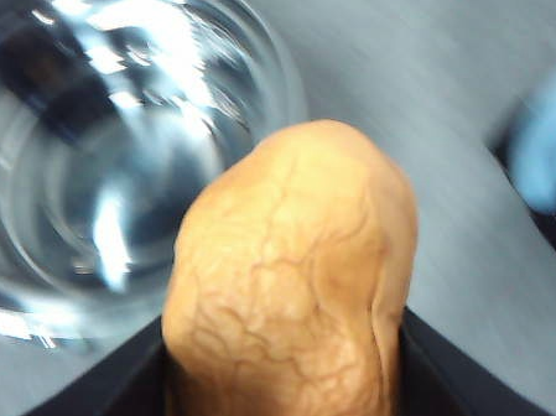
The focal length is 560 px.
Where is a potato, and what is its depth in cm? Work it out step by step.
Position in the image: (294, 247)
Endpoints: (168, 299), (398, 322)
Span in the image = sqrt((398 - 168)^2 + (322 - 299)^2) = 231 px
Actual span ≈ 4.2 cm
Depth = focal length * actual span / span in the image = 560 * 4.2 / 231 = 10.2 cm
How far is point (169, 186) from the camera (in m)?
0.43
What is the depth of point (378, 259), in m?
0.10
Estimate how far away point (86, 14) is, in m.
0.37
